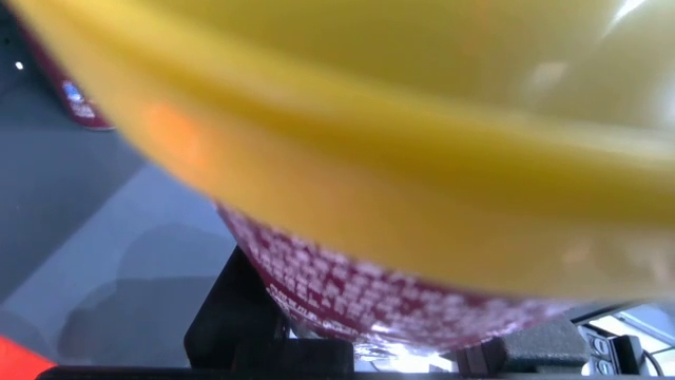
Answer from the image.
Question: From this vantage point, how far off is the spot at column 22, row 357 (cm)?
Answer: The spot at column 22, row 357 sits about 20.7 cm away.

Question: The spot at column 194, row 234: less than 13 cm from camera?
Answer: nope

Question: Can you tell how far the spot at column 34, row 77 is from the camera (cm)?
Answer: The depth is 34.6 cm.

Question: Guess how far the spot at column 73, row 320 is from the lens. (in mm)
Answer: It's roughly 228 mm from the lens.

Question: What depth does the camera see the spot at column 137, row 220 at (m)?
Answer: Approximately 0.283 m.

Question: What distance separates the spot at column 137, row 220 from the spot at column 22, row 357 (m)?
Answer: ~0.111 m

